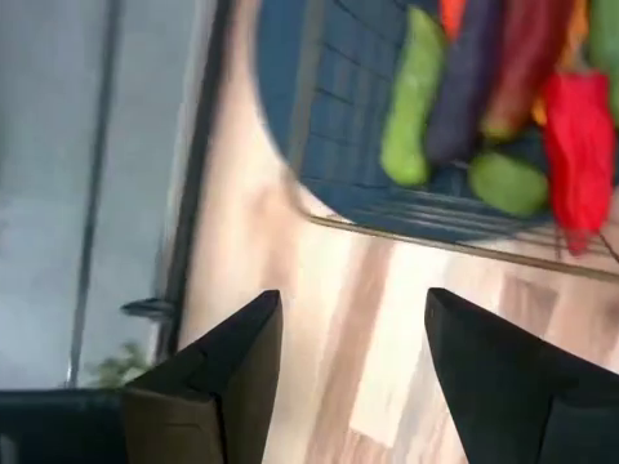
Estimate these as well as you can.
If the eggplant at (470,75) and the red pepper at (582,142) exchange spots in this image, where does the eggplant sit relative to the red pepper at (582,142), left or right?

right

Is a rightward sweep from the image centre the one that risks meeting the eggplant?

yes

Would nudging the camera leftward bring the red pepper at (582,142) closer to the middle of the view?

no

